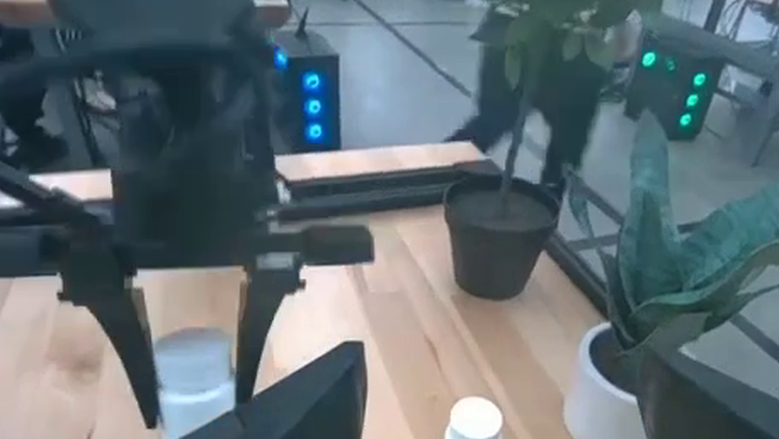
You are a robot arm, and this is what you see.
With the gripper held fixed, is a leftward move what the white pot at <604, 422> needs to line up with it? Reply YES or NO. YES.
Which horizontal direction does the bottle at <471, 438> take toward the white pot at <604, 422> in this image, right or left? Right.
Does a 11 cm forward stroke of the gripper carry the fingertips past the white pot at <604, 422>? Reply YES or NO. NO.
